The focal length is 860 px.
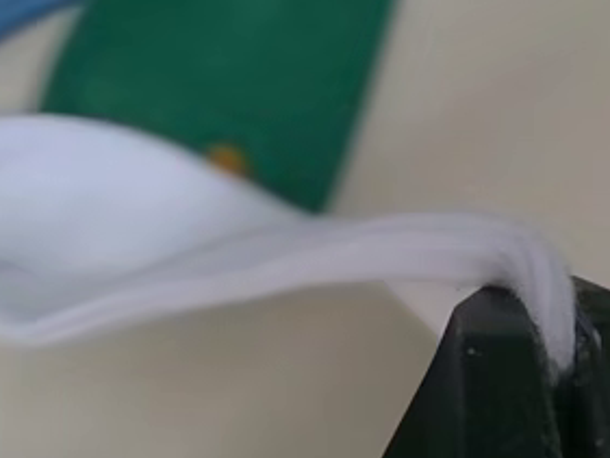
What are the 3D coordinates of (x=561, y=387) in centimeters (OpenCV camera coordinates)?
(2.2, 1.4, 7.4)

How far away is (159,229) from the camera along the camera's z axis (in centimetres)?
18.6

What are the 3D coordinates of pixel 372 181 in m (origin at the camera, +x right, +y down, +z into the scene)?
(0.018, -0.013, 0.228)

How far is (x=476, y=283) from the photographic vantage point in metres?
0.092

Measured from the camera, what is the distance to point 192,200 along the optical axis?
189mm

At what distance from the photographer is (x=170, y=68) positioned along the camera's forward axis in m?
0.233

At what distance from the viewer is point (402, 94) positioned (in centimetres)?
23.7

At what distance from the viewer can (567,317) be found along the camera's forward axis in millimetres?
77

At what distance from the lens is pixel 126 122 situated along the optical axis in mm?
228

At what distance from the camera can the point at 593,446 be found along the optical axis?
0.064 m

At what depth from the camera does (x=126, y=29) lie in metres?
0.237

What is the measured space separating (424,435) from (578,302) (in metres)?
0.022

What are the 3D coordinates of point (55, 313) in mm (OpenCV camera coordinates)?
(-49, 17, 186)
